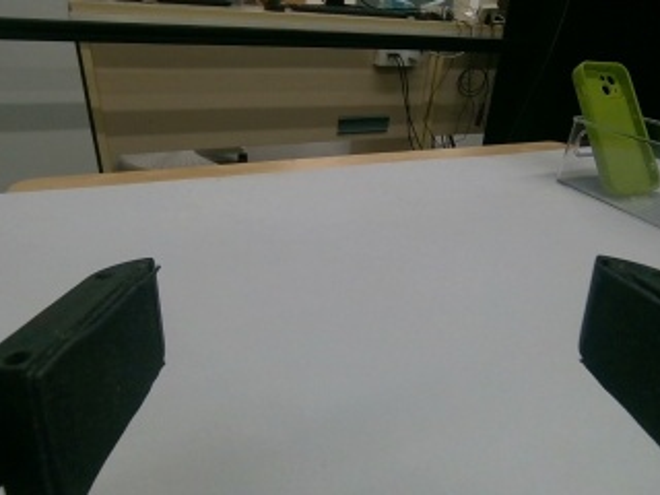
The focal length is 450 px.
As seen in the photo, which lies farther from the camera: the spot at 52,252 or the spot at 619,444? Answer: The spot at 52,252
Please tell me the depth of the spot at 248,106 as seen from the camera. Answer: 57.8 in
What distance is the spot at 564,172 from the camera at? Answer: 19.9 in
